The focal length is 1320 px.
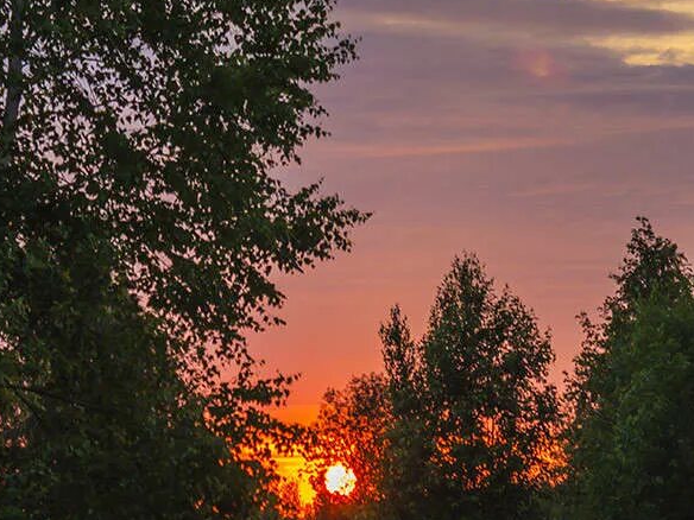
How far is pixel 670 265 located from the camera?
59564 millimetres

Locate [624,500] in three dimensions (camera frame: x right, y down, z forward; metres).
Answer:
(7.67, 6.65, 36.18)

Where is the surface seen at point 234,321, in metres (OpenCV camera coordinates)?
(-1.38, 0.76, 16.44)

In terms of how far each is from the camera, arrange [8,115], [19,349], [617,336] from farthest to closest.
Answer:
[617,336], [8,115], [19,349]

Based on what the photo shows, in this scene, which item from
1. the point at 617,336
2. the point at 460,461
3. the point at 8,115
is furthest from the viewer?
the point at 617,336

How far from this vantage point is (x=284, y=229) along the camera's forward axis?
53.7ft

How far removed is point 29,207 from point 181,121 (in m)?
2.45

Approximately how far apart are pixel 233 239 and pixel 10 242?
3.55 m

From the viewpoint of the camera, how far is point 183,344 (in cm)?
1591

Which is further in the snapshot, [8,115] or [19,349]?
[8,115]

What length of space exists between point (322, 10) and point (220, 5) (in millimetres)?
1376

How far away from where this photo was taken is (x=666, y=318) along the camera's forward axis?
1556 inches

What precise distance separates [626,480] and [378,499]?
7.04 m

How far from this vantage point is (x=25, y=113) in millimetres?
15752

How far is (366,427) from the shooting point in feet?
252

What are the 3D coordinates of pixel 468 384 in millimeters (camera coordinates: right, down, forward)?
(3528, 3596, 38142)

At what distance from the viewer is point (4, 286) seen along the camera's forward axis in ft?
40.8

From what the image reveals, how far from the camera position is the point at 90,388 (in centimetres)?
1476

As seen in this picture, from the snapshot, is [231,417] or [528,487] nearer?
[231,417]

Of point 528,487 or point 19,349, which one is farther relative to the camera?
point 528,487

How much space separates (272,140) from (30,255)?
15.3 feet

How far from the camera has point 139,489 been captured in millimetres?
14080

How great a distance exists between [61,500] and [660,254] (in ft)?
161
